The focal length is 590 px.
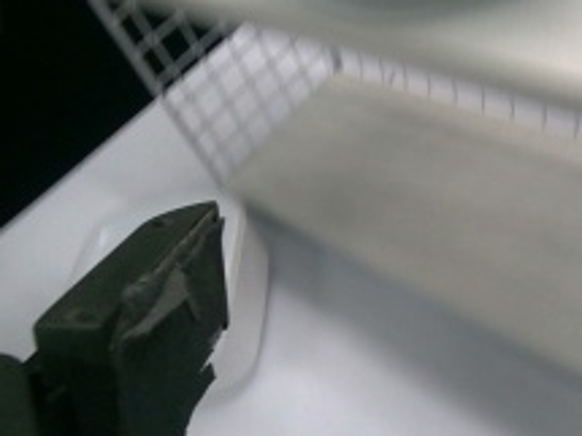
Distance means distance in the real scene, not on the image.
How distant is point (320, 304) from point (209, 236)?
303mm

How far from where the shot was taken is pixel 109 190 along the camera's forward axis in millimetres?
558

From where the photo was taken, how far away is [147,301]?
78 mm

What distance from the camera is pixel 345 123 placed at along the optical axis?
18.84 inches

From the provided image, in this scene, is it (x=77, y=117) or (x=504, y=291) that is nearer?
(x=504, y=291)

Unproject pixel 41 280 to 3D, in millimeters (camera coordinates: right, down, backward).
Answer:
(-194, 49, -513)

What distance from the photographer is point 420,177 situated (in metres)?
0.410

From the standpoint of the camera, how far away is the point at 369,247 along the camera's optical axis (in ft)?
1.282

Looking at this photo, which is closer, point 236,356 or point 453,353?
point 453,353

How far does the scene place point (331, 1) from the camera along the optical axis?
8.78 inches

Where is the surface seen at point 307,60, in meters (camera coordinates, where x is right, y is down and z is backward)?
(0.018, -0.154, -0.578)

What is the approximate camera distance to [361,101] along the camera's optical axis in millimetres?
487

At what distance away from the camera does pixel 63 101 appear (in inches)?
30.52

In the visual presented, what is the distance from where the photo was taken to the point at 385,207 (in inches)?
15.97

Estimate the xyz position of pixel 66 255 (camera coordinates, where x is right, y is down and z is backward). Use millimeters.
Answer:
(-180, 30, -522)

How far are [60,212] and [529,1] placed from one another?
18.70 inches

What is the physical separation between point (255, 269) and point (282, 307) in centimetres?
4.2

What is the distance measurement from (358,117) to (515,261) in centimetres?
19.1

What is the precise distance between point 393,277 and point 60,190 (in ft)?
1.145

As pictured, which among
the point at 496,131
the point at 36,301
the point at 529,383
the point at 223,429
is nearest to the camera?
the point at 529,383

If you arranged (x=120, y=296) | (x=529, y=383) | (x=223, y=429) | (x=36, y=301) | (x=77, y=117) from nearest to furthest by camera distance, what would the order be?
(x=120, y=296) < (x=529, y=383) < (x=223, y=429) < (x=36, y=301) < (x=77, y=117)

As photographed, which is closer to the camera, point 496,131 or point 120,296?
point 120,296

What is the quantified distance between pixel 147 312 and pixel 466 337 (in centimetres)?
29.1
